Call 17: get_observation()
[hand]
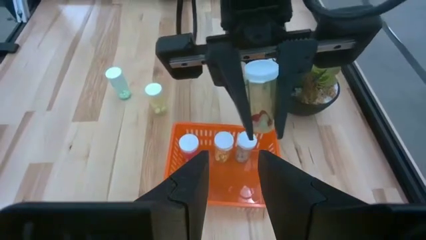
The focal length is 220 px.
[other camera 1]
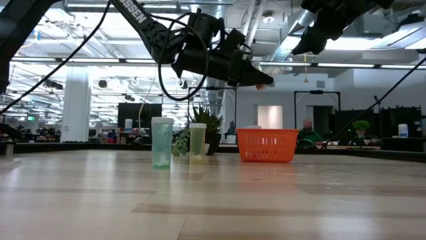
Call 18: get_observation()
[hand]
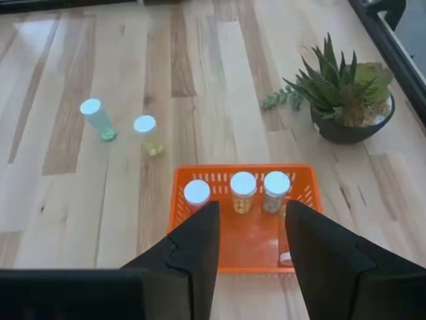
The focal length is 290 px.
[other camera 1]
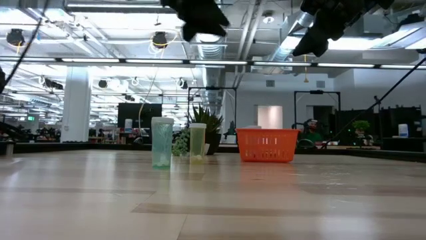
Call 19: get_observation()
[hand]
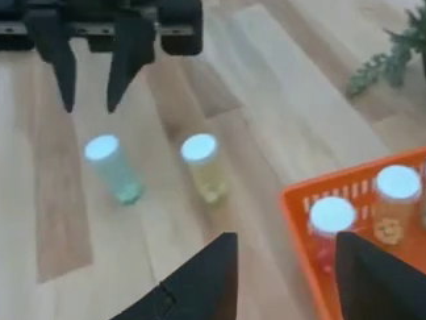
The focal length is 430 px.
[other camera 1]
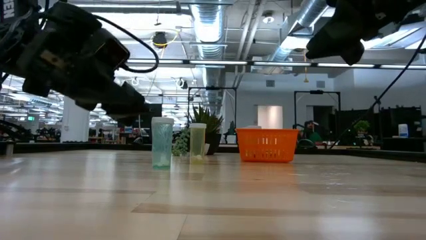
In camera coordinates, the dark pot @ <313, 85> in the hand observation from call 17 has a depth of 12.5 inches.
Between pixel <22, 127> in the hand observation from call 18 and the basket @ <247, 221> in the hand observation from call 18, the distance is 14.3 inches.
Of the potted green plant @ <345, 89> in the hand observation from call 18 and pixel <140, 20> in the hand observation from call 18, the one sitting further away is pixel <140, 20> in the hand observation from call 18.
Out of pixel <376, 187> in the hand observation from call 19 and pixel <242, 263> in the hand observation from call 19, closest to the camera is pixel <376, 187> in the hand observation from call 19.
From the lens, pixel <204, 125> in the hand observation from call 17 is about 12.4 inches away.
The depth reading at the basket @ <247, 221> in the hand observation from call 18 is 13.3 inches.
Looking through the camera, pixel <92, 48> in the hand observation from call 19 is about 16.0 inches away.
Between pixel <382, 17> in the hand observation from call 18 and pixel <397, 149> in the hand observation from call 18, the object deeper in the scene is pixel <382, 17> in the hand observation from call 18.
